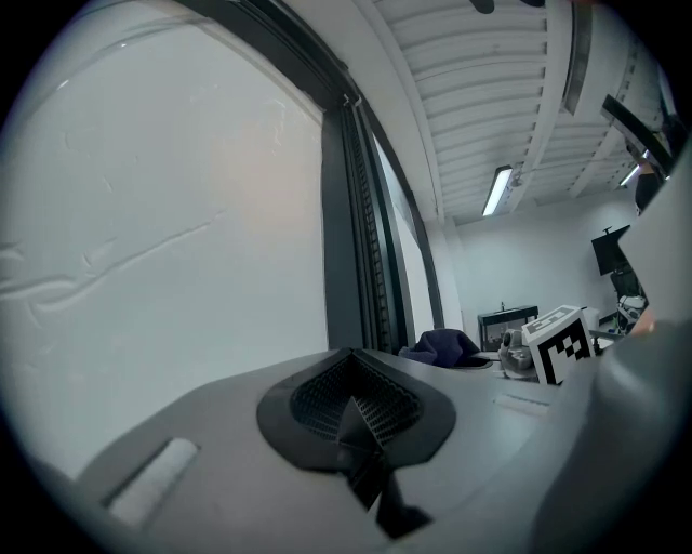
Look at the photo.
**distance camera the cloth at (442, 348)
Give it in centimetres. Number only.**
16.2

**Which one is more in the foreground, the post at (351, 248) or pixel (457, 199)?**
post at (351, 248)

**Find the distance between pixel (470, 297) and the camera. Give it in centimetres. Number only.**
259.8

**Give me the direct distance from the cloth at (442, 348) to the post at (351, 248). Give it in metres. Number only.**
0.169

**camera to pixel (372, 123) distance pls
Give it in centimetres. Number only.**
103.8

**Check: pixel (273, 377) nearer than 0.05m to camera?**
No.

